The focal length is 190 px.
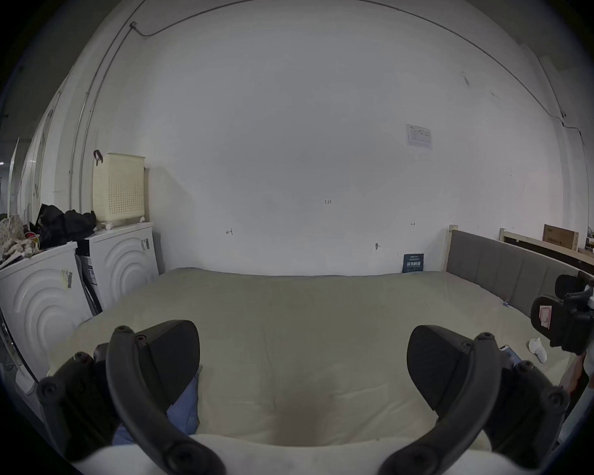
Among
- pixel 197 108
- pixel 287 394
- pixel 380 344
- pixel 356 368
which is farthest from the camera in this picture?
pixel 197 108

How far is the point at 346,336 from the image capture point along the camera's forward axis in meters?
0.583

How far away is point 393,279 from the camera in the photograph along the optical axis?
104.5 cm

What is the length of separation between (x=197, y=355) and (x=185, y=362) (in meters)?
0.012

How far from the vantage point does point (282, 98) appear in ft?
3.336

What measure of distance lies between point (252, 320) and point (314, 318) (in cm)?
24.3

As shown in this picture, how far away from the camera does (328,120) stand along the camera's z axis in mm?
1041

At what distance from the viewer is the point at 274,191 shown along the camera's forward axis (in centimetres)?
114.3

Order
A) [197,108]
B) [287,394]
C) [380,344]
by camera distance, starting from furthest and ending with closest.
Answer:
[197,108] → [380,344] → [287,394]

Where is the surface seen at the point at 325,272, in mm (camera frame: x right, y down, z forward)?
(186, 234, 1220)

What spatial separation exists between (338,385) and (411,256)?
110.1 cm

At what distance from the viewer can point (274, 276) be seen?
1166 millimetres

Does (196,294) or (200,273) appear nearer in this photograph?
(196,294)

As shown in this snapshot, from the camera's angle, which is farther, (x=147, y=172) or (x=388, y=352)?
(x=147, y=172)

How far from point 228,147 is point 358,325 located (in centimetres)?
123.8

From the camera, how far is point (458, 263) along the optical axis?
0.945 m

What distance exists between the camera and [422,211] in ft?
3.683

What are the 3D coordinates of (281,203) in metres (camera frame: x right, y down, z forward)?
(-0.094, -0.213, 1.154)

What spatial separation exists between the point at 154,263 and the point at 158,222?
32.0cm

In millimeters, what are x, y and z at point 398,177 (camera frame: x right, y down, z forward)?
(675, -402, 1090)

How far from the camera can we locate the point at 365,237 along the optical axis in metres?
1.173

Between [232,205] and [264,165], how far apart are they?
0.333 metres

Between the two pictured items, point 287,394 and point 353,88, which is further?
point 353,88
